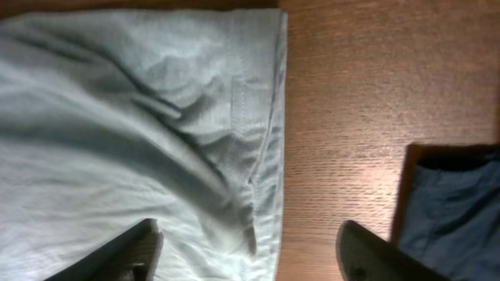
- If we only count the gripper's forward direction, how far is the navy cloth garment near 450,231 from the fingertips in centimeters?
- Approx. 4.7 cm.
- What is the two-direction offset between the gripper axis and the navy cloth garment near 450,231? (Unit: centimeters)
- 12.5 cm right, 4.5 cm down.
